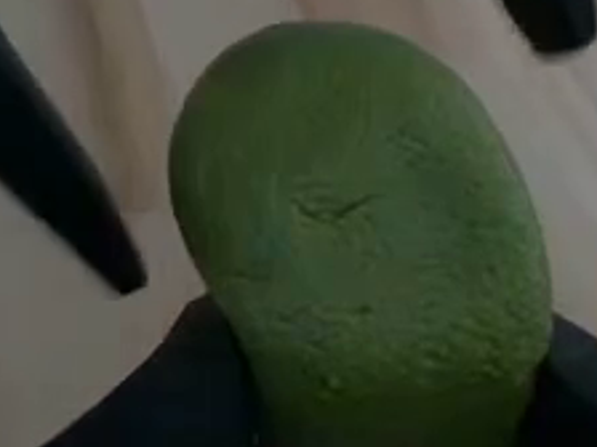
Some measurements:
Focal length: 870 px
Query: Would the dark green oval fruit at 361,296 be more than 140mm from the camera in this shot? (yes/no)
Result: no
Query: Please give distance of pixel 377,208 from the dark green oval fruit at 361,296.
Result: 9mm
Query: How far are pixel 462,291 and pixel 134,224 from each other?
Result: 122mm
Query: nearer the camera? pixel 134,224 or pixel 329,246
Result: pixel 329,246
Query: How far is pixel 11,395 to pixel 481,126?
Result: 118mm
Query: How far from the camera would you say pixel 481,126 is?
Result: 94mm
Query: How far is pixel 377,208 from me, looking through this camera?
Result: 90mm
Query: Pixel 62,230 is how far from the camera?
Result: 92mm
